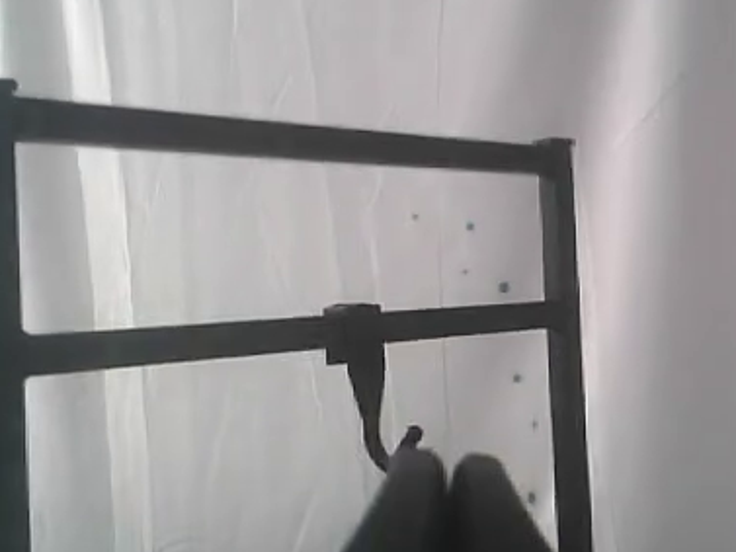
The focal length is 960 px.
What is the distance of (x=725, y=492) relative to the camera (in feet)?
2.378

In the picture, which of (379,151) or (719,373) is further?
(719,373)

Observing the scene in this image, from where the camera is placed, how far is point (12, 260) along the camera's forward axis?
0.250 m

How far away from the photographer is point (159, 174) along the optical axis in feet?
3.547

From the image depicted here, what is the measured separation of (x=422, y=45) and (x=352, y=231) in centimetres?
18.8

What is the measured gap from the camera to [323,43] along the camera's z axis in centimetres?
95.3

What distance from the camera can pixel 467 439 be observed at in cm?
84.0

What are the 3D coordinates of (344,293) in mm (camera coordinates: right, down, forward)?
(-22, 17, 940)

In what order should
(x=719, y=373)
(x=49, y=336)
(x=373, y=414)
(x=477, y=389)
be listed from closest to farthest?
(x=49, y=336)
(x=373, y=414)
(x=719, y=373)
(x=477, y=389)

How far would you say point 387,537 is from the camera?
9.3 cm

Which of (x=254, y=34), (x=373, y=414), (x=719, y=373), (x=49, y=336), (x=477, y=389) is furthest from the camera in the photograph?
(x=254, y=34)

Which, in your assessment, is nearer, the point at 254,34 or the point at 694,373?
the point at 694,373

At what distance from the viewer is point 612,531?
30.41 inches

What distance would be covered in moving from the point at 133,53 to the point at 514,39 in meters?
0.466

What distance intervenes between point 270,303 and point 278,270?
0.035 m

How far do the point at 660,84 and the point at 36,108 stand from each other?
60.7 cm

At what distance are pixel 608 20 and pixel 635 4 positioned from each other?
0.027 m

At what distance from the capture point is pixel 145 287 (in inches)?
42.86

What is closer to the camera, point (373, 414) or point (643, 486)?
point (373, 414)

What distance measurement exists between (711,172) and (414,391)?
32.2cm

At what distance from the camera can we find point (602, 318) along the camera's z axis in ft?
2.562

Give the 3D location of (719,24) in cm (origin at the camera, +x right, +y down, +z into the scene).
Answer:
(27.4, -19.7, 73.4)

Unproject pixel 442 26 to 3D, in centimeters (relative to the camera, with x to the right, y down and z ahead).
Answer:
(6.8, -22.9, 87.7)
